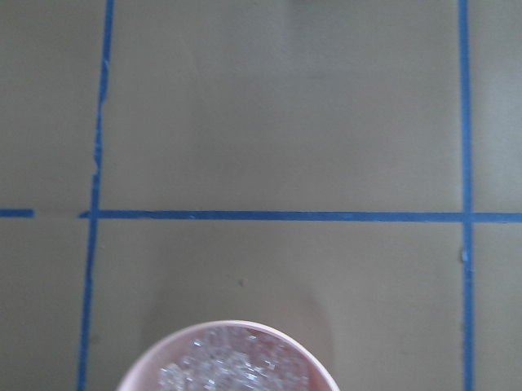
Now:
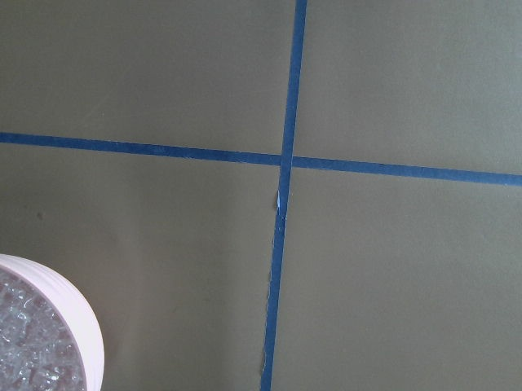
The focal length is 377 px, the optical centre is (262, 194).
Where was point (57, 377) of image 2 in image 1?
out of view
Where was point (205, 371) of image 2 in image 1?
out of view
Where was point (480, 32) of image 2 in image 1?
out of view
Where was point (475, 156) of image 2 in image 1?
out of view
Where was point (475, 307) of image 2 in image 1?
out of view
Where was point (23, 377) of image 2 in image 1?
out of view
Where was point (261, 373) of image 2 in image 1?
out of view
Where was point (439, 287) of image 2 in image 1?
out of view
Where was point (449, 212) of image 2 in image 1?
out of view
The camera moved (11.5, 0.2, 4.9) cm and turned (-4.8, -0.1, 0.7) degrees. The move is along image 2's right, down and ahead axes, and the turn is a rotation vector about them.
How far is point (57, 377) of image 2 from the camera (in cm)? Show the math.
In image 1: out of view, so can't triangulate
Depth ≈ 32.8 cm
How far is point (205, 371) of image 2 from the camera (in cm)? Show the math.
In image 1: out of view, so can't triangulate
Depth ≈ 36.8 cm
